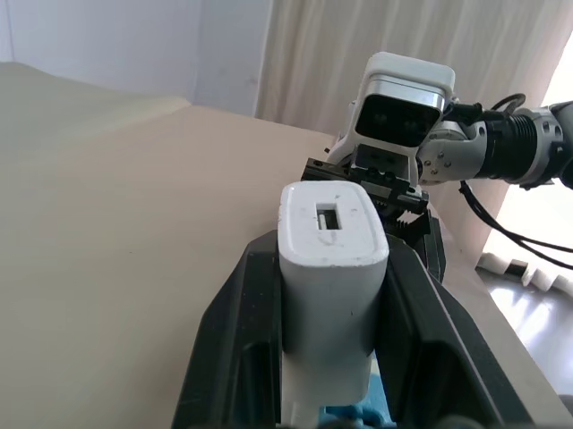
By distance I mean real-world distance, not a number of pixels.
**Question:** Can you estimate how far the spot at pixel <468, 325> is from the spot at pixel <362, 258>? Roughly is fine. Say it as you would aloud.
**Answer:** Two centimetres.

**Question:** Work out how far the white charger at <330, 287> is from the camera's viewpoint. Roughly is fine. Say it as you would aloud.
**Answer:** Seven centimetres.

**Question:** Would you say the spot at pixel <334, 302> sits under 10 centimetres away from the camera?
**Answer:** Yes.

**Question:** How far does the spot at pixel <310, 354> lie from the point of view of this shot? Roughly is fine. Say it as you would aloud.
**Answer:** Eight centimetres.

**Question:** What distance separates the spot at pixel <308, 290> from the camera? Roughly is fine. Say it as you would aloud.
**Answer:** Seven centimetres.

